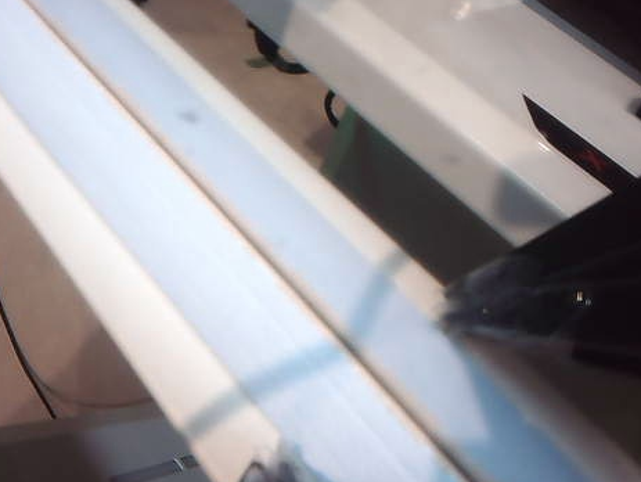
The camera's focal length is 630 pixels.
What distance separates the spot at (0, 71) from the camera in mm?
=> Approximately 144 millimeters.
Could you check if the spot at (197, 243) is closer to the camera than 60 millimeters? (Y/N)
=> N.
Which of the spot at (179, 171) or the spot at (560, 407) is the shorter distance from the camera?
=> The spot at (560, 407).
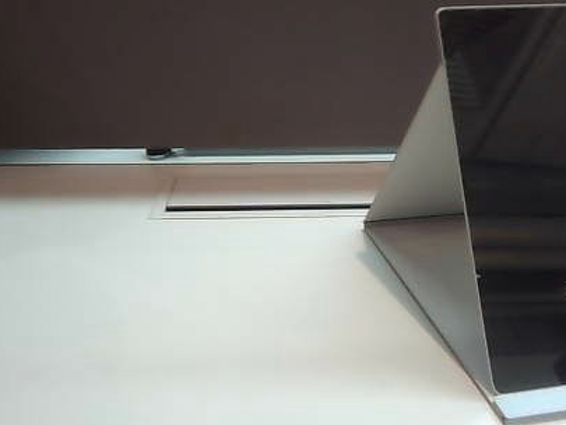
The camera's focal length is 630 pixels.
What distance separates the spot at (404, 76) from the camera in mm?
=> Approximately 674 millimeters.
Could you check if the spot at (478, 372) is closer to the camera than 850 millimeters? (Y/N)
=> Y.
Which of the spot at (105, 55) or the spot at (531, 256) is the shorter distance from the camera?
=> The spot at (531, 256).
